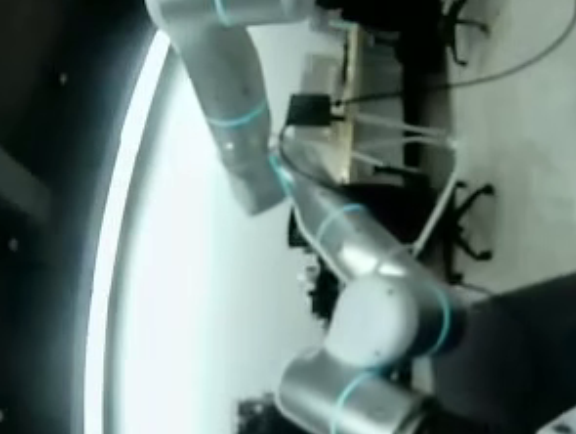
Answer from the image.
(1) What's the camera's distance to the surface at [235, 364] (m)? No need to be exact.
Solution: The depth is 3.00 m.
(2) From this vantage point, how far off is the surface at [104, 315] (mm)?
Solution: 2839 mm or so.
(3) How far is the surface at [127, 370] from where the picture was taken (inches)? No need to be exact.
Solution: Maybe 118 in.
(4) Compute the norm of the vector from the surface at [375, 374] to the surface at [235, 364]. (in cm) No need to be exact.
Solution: 281 cm or so.
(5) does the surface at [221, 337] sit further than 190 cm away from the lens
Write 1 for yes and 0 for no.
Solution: 1
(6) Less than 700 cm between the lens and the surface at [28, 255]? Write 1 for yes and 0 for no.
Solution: 1
